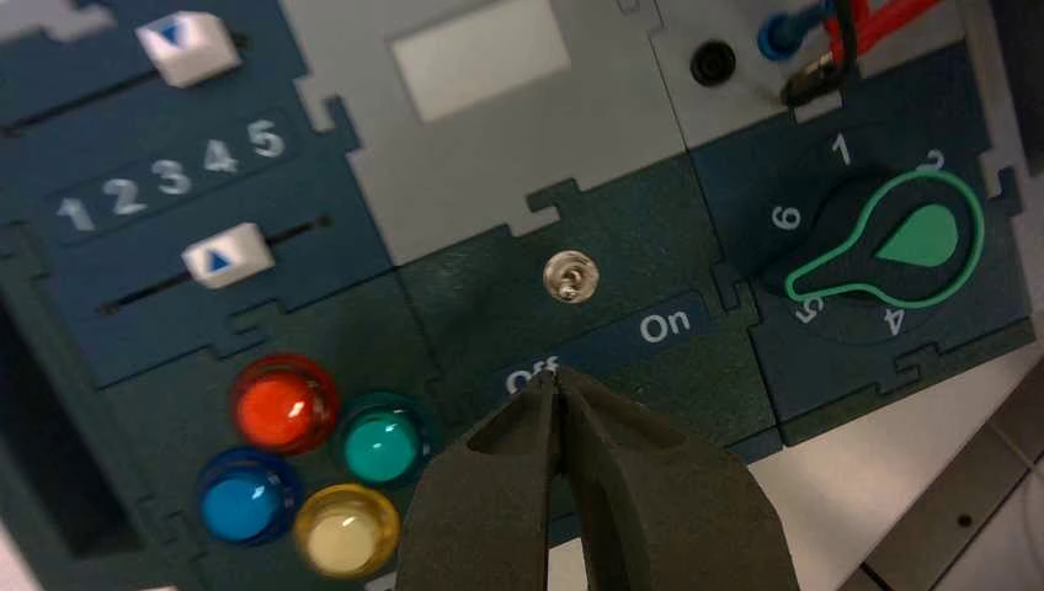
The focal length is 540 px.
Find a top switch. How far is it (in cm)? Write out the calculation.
Pixel: (569, 273)
Edges: (543, 277), (598, 277)
Size in pixels = 598 - 543 = 55 px
Real size ≈ 1.8 cm
Distance = focal length * real size / size in pixels = 540 * 1.8 / 55 = 17.7 cm
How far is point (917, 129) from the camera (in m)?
0.174
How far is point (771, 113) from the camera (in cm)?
16.9
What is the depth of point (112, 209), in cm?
15.6
